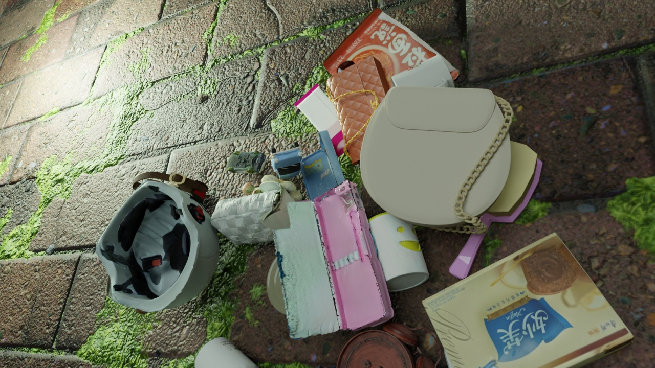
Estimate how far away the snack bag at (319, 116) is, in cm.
97.3
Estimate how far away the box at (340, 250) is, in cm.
73.5
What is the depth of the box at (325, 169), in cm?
88.2
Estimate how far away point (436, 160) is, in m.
0.639
